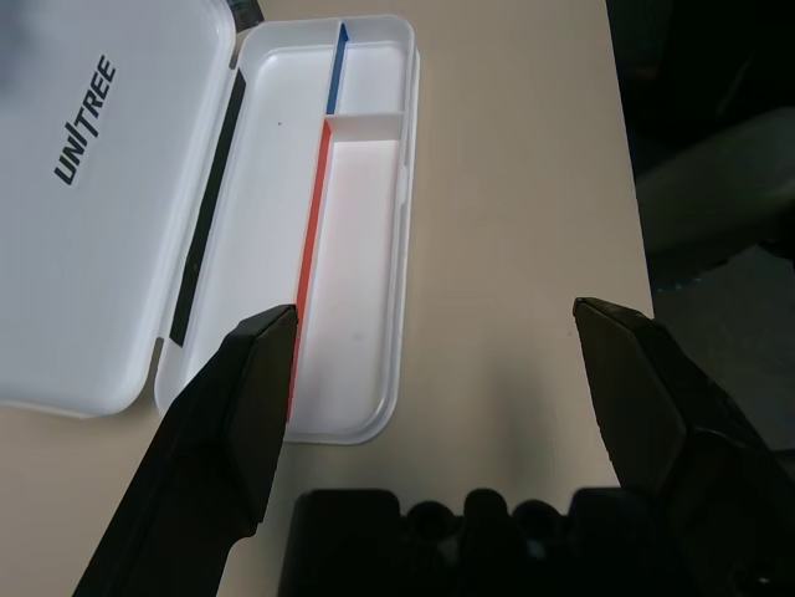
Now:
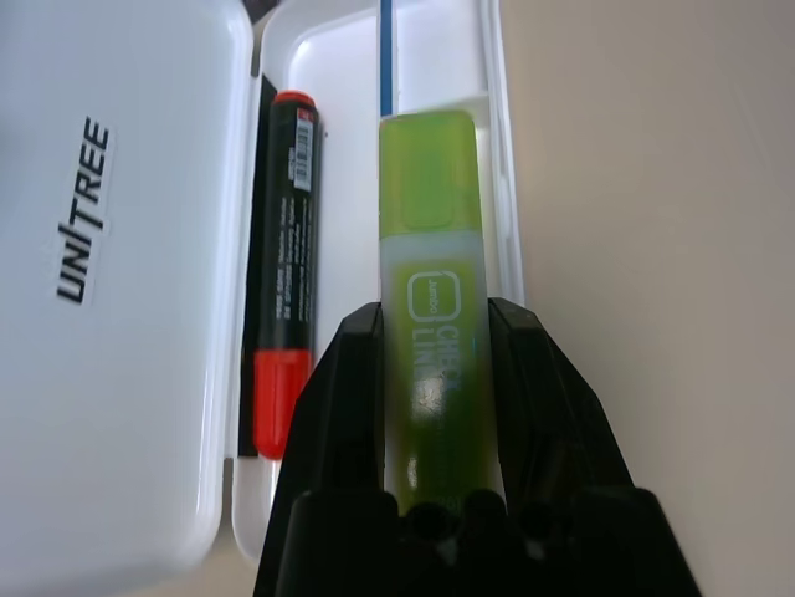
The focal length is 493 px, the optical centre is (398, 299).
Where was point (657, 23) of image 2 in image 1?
[524, 93]
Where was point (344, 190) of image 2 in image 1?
[287, 164]
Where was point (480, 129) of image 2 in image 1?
[393, 139]
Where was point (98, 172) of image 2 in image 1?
[102, 96]
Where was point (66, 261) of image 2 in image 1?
[66, 151]
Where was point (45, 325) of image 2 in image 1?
[42, 189]
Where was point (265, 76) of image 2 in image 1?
[240, 70]
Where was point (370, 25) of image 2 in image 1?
[326, 55]
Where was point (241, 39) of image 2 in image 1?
[225, 39]
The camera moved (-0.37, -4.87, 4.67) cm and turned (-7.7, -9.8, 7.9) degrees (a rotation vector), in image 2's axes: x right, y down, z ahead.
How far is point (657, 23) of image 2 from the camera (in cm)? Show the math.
In image 1: (524, 93)
Lens distortion: small
With the camera's turn undone = (524, 93) rotated by (7.7, 9.8, -7.9) degrees = (593, -30)
Shift in x = 593 - 657 = -64 px
Pixels from centre = 593 - 398 = 195 px
Depth = (focal length × move right - pixels from centre × move ahead) / shift = (493 × (-0.37) - 195 × 4.67) / (-64) = (-182.41 - 910.65) / (-64) = -1093.06 / (-64) = 17.1 cm
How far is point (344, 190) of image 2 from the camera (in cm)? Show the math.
In image 1: (287, 164)
Lens distortion: small
With the camera's turn undone = (287, 164) rotated by (7.7, 9.8, -7.9) degrees = (348, 106)
Shift in y = 106 - 190 = -84 px
Pixels from centre = 106 - 299 = -193 px
Depth = (focal length × move down - pixels from centre × move ahead) / shift = (493 × (-4.87) - (-193) × 4.67) / (-84) = (-2400.91 - (-901.31)) / (-84) = -1499.6 / (-84) = 17.9 cm
